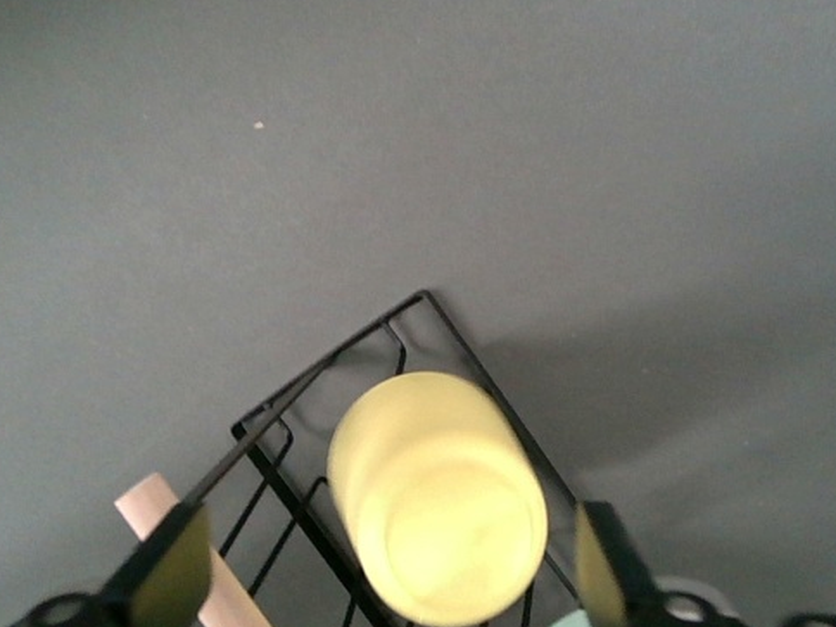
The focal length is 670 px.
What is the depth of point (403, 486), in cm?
19.8
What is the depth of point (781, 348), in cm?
32.6
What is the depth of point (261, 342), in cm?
36.0
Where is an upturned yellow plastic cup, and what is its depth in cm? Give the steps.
Position in the image: (437, 500)
Edge pixels: (350, 543), (526, 455)
Span in the image = √((526 - 350)² + (543 - 455)²) = 197 px
Actual span ≈ 6.3 cm
Distance from the camera = focal length × actual span / span in the image = 670 × 6.3 / 197 = 21.4 cm
